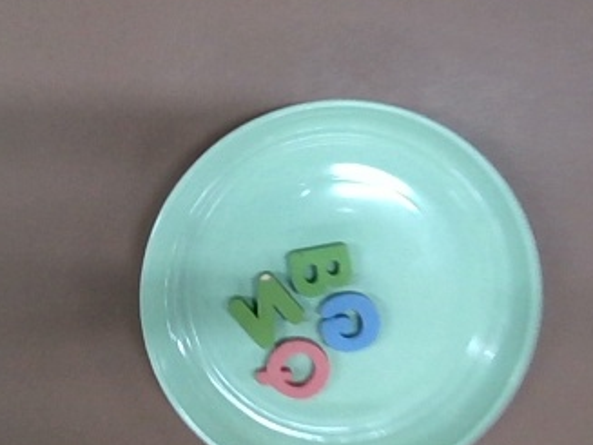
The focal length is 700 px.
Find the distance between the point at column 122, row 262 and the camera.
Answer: Looks like 14.4 inches.
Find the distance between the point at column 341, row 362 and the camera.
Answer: Looks like 14.5 inches.
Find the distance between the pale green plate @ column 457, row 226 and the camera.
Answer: Looks like 14.0 inches.
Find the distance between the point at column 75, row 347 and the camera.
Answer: Looks like 14.6 inches.
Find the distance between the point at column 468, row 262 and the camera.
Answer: Looks like 14.1 inches.
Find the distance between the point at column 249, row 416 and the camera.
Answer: Looks like 14.5 inches.
